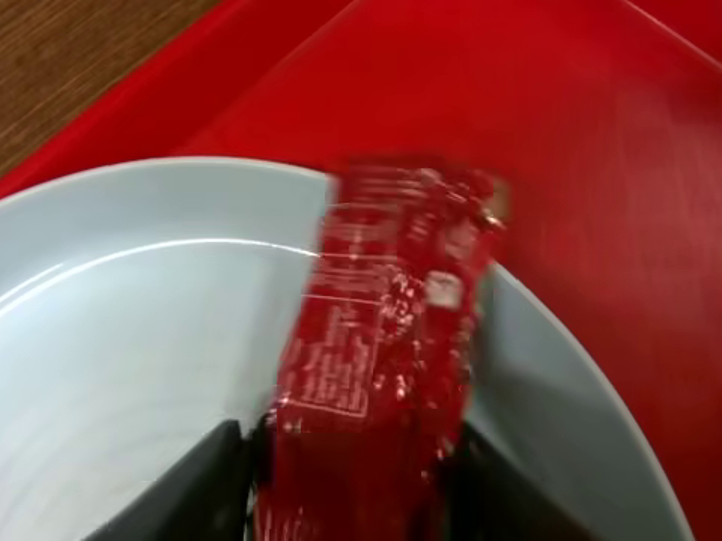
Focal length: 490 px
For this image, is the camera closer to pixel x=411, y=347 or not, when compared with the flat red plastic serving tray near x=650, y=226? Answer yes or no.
Yes
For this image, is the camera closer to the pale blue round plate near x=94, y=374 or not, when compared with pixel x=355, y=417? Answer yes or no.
No
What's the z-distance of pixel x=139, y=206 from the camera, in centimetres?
~10.6 centimetres
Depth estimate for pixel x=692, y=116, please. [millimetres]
~123 millimetres
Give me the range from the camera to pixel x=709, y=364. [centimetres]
~10.8 centimetres
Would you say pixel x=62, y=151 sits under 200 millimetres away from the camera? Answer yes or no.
Yes
